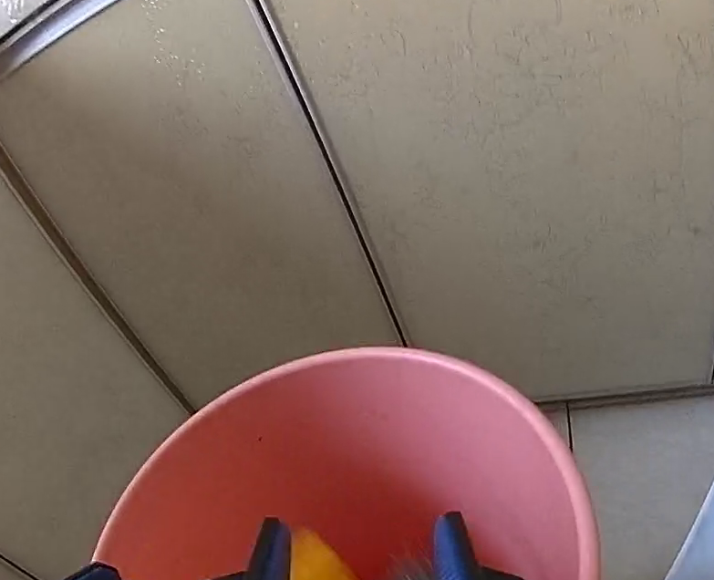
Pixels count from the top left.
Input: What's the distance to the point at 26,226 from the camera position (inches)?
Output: 24.6 in.
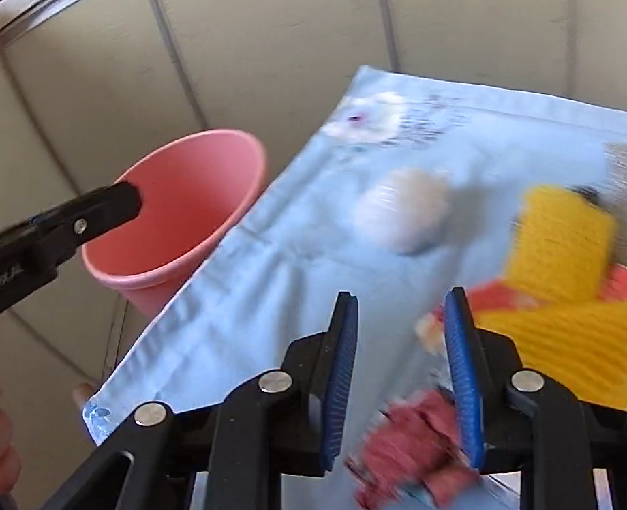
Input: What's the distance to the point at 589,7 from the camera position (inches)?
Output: 24.4 in.
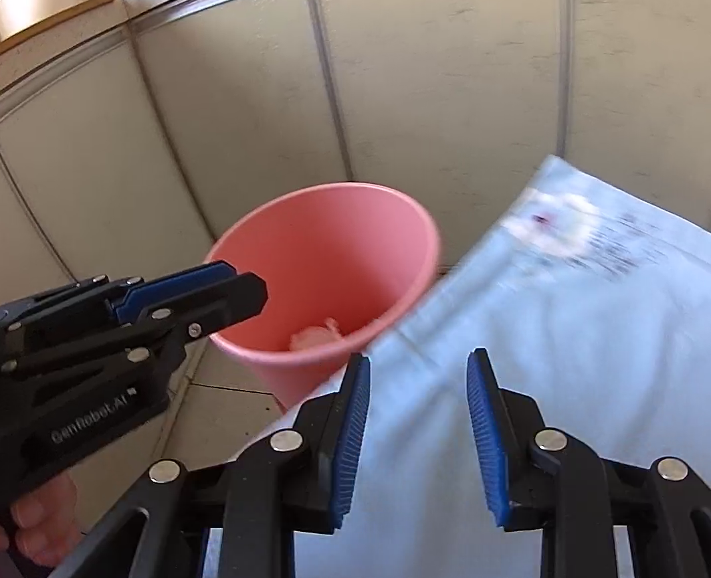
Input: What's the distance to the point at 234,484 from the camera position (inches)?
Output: 2.7 in.
